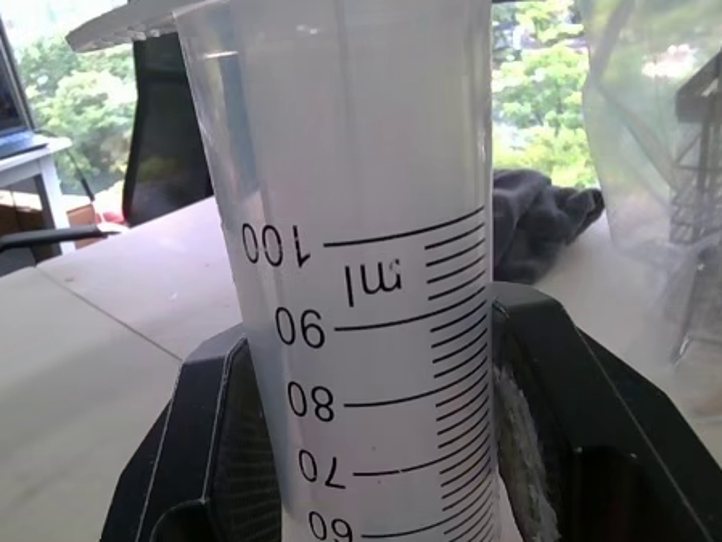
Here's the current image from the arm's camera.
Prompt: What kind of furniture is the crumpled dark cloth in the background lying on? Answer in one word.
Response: table

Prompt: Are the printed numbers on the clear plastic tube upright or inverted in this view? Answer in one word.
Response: inverted

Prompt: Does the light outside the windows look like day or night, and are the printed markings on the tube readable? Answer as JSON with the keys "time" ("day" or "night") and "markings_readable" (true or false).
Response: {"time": "day", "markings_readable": true}

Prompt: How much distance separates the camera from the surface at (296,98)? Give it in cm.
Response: Close to 6.9 centimeters.

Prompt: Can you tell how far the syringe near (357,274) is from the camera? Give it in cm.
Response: That's 7.2 centimeters.

